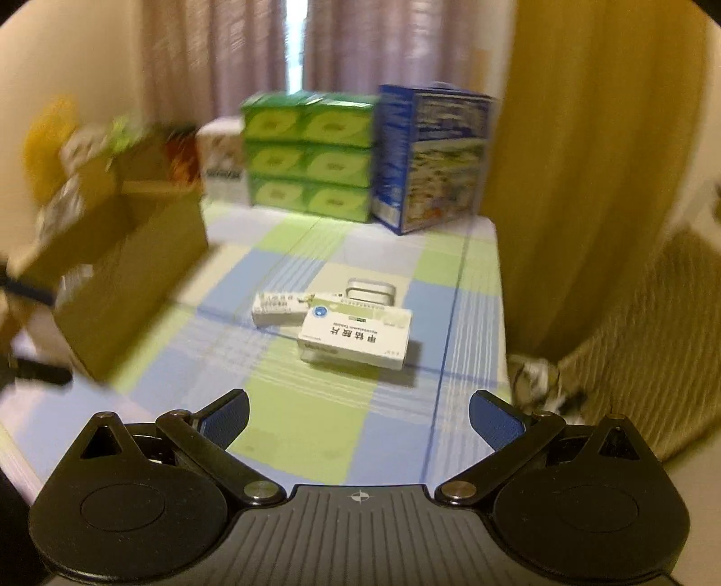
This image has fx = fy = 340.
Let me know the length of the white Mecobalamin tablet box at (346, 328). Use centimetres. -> about 12.3 cm
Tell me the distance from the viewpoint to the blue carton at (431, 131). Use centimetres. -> about 51.2 cm
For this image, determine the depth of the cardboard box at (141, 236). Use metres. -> about 0.393 m
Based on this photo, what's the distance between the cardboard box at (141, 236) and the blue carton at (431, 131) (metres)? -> about 0.493 m
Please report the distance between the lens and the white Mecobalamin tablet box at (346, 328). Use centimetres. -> about 38.8 cm
